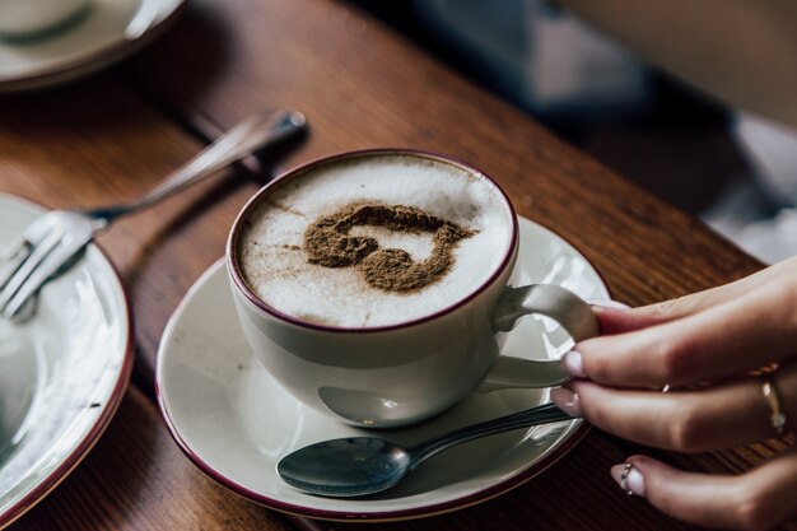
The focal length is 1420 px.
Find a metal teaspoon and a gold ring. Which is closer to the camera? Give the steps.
Metal teaspoon: at (386, 455), depth ≈ 47.6 cm
Gold ring: at (773, 403), depth ≈ 42.2 cm
Comparison: 42.2 < 47.6
Answer: gold ring
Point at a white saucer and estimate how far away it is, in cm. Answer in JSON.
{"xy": [279, 425], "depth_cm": 50.0}
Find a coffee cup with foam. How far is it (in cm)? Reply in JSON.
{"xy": [387, 287], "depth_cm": 46.6}
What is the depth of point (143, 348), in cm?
55.3
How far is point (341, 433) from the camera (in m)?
0.494
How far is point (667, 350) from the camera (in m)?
0.425
